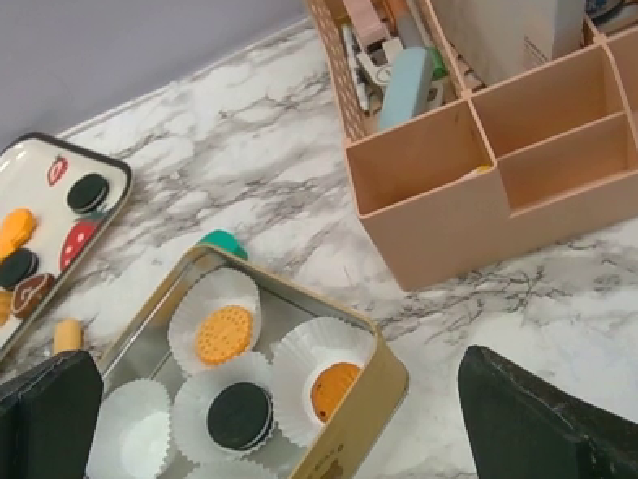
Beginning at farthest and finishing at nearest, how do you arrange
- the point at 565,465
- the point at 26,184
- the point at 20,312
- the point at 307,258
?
the point at 26,184, the point at 20,312, the point at 307,258, the point at 565,465

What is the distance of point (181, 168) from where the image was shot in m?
0.630

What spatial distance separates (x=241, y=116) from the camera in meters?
0.637

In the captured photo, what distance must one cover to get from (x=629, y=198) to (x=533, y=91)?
0.285ft

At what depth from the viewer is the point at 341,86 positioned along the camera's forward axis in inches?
19.44

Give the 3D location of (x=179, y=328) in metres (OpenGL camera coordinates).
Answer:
(-0.105, -0.067, -0.473)

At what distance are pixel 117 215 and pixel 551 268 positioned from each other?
0.411 metres

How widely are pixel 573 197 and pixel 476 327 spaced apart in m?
0.098

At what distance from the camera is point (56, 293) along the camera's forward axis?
0.592 m

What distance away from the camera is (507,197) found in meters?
0.380

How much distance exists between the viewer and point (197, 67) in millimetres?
724

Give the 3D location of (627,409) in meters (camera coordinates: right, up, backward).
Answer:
(0.166, -0.092, -0.341)

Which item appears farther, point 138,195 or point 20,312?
point 138,195

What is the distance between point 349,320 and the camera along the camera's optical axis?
0.400 metres

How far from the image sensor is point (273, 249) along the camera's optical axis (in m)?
0.515

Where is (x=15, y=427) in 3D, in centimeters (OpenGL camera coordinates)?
(-5.1, -3.2, -10.3)

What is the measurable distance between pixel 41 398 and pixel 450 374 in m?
0.314

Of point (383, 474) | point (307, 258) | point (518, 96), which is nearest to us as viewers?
point (383, 474)

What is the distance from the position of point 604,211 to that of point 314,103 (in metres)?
0.294

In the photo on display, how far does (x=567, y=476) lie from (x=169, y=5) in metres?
0.675

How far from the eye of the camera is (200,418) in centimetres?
42.6

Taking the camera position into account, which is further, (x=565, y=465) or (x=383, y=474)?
(x=383, y=474)

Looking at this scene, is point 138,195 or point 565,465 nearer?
point 565,465
